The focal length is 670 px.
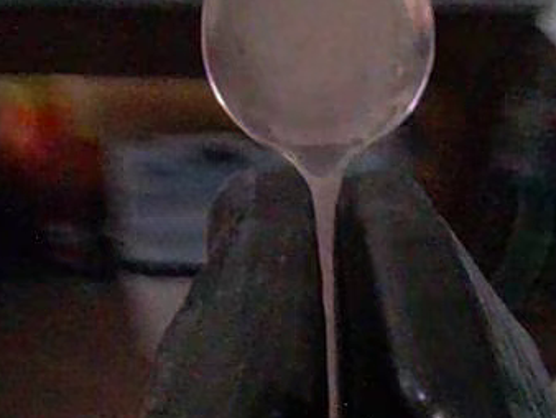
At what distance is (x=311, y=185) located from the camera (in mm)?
109

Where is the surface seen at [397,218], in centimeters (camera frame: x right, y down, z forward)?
(1.4, 0.1, 7.7)

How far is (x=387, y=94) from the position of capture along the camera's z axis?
0.365 feet

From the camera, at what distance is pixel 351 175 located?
10.1cm

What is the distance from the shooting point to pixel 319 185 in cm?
10.9

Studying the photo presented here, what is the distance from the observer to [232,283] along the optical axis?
0.068m

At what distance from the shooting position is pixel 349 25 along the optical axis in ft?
0.367

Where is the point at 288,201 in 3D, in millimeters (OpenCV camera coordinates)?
(1, -1, 84)

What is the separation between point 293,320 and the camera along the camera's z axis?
0.212ft

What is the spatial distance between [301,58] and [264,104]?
0.010m

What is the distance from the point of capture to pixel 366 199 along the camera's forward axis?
84 millimetres

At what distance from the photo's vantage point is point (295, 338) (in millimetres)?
63

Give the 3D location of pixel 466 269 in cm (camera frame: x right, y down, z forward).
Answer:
(2.0, 0.6, 7.1)

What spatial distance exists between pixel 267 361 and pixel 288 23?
0.069 meters
